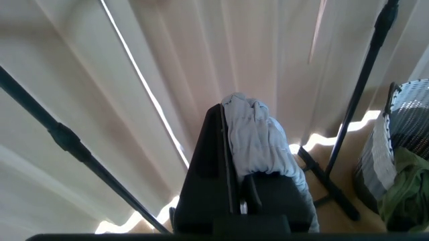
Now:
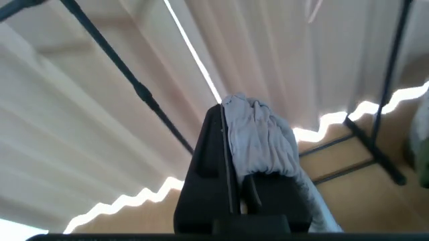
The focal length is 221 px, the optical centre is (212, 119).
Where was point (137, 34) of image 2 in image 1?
[64, 51]
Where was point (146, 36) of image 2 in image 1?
[77, 54]
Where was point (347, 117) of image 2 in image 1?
[301, 148]
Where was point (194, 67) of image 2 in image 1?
[144, 98]
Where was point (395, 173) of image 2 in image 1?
[350, 209]
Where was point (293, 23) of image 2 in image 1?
[260, 54]
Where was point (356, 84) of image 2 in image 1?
[312, 118]
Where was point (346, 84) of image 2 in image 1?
[303, 118]
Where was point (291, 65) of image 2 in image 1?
[254, 99]
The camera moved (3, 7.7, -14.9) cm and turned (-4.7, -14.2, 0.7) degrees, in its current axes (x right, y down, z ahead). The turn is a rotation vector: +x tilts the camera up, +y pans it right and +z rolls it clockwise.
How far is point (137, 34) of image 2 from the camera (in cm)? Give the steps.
Match in image 1: (64, 51)
Lens distortion: small
With the camera's turn undone = (64, 51) rotated by (4.7, 14.2, -0.7) degrees = (130, 41)
Parallax in x = 130 - 137 = -7 px, too small to triangulate
Depth by eye ≈ 71.0 cm
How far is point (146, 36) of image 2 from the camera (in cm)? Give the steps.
Match in image 1: (77, 54)
Lens distortion: small
With the camera's turn undone = (77, 54) rotated by (4.7, 14.2, -0.7) degrees = (140, 43)
Parallax in y = 43 - 36 = 7 px, too small to triangulate
Depth by eye ≈ 72.4 cm
